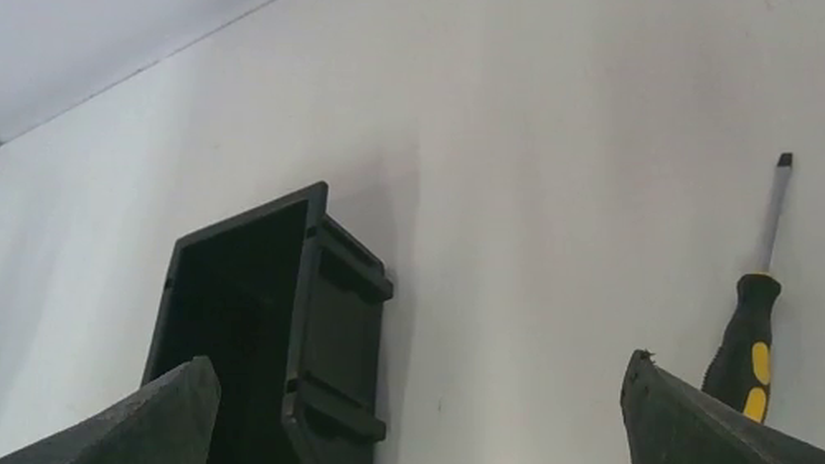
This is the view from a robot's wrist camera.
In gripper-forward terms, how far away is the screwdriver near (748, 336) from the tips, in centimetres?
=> The screwdriver near (748, 336) is 9.2 centimetres ahead.
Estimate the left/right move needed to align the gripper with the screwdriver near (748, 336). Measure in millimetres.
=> I'd say 136 millimetres to the right.
